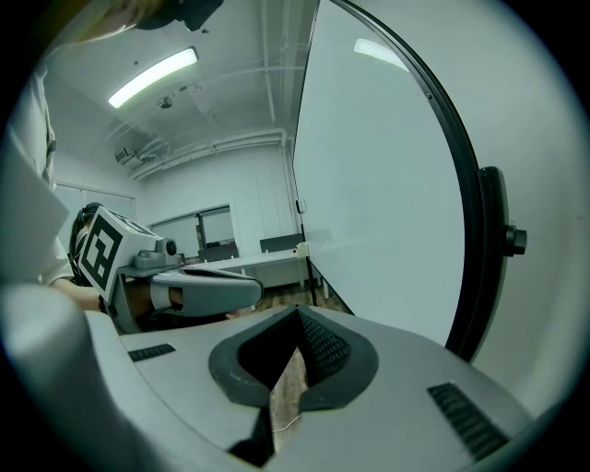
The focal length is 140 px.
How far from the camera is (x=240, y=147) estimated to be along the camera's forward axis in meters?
2.203

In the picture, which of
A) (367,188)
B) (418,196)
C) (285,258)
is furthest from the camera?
(285,258)

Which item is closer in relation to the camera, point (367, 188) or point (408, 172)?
point (408, 172)

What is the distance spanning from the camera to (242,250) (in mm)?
2455

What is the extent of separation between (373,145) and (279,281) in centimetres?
258.1

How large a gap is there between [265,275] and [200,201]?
191.0 centimetres

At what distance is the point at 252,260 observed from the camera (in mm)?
2022

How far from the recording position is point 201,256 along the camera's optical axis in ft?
7.575

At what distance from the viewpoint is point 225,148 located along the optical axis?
2.145 m

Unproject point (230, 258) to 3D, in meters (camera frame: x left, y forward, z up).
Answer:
(1.183, 2.374, -0.428)

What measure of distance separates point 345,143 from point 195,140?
3613mm

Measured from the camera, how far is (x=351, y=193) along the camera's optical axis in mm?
344

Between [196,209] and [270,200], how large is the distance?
4.889 ft

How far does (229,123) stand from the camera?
2.263 m

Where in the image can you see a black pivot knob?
(512,241)

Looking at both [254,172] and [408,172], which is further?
[254,172]

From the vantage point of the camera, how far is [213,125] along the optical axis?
2177mm

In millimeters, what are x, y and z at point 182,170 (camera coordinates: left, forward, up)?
(2371, 2288, 1364)

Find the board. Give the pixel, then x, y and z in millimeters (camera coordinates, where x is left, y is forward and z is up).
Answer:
(377, 184), at (-153, 233, 95)
